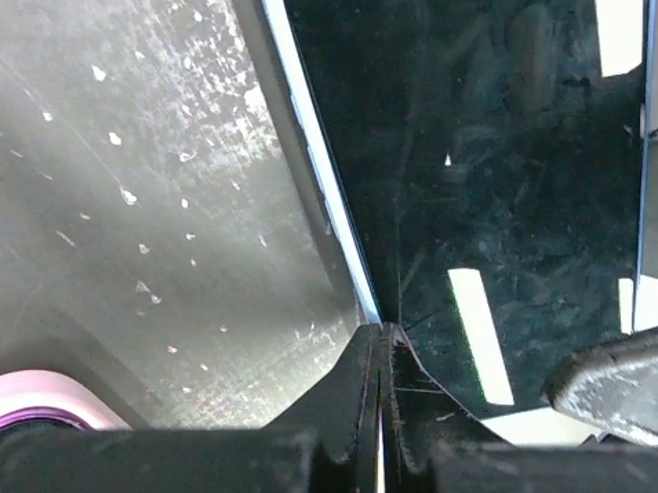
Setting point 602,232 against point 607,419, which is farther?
point 602,232

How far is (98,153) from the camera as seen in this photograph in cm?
10.6

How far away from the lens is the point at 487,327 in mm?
158

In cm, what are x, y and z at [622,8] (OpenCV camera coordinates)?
(7.1, -5.8, 12.6)

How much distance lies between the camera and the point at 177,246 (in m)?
0.121

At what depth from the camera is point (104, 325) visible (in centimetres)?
11.9

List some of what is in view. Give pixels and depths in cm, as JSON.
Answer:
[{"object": "dark screen", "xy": [508, 144], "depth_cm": 13.5}]

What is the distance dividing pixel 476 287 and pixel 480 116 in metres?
0.049

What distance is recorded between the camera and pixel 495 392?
0.171 meters

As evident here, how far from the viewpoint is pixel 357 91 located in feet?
0.404

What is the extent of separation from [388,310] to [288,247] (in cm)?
3.5

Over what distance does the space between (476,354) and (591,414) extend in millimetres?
68

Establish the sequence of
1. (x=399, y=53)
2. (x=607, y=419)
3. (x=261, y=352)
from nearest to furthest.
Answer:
(x=607, y=419) < (x=399, y=53) < (x=261, y=352)

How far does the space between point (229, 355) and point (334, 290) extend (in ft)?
0.105

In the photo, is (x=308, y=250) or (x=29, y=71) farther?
(x=308, y=250)

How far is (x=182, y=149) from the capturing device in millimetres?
114

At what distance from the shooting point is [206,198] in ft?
0.393

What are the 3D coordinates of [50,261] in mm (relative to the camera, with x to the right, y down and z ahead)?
(-54, 3, 109)
